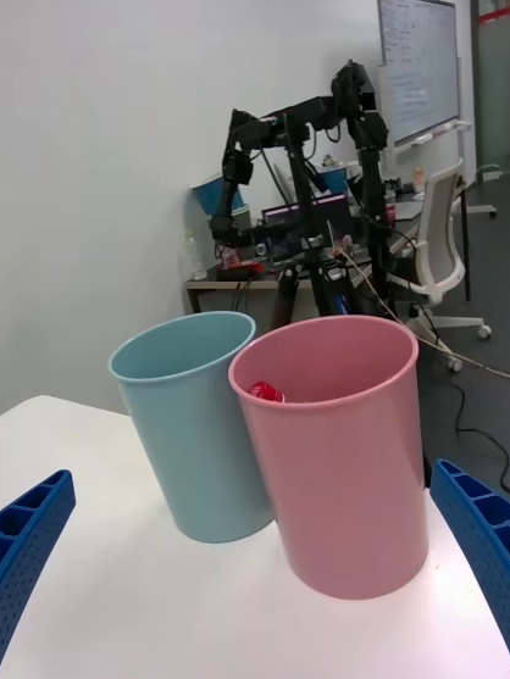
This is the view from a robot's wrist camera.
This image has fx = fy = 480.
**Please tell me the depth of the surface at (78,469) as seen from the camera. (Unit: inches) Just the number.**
29.0

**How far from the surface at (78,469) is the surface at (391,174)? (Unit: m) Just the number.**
2.872

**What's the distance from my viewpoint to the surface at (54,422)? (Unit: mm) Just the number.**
897

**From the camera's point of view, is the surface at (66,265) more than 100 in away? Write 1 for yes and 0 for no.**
0

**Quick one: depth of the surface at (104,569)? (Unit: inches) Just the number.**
21.2

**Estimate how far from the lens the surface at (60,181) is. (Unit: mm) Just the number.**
1575

